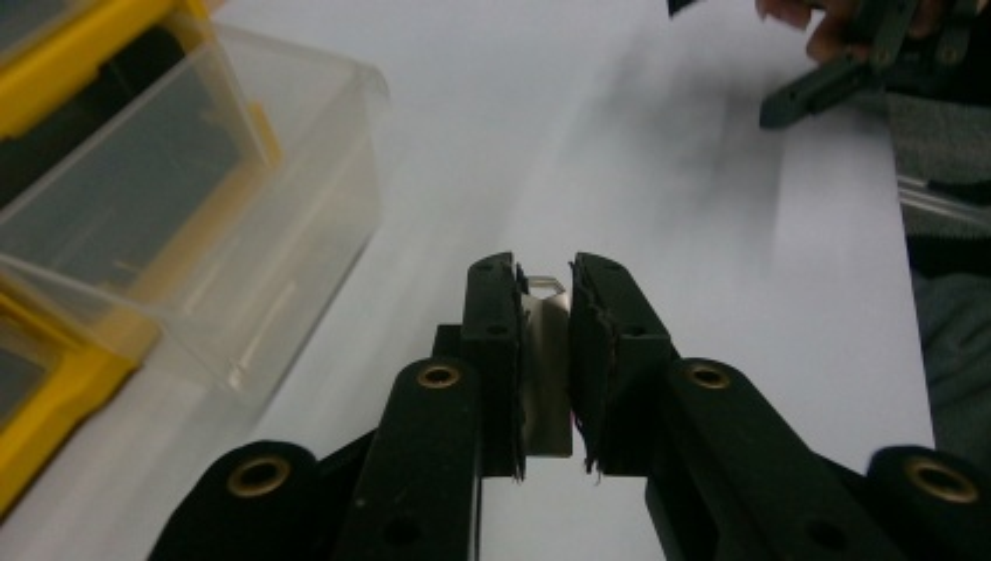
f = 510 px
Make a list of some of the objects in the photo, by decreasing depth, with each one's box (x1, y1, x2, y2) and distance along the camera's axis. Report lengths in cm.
1. clear plastic bin: [0, 26, 386, 402], 24.3 cm
2. yellow black organizer: [0, 0, 250, 517], 17.1 cm

